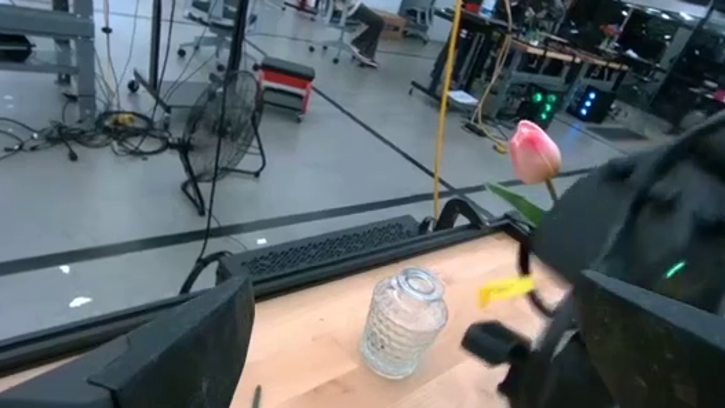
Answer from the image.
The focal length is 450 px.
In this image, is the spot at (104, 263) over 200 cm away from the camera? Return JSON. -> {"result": false}
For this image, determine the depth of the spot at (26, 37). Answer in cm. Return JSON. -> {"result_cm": 225.1}
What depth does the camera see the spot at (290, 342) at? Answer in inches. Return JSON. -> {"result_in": 16.9}
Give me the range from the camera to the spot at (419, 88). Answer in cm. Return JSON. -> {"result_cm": 474.0}
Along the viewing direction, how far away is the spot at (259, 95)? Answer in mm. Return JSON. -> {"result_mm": 2334}
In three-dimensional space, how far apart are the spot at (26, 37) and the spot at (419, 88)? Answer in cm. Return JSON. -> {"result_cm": 340.6}
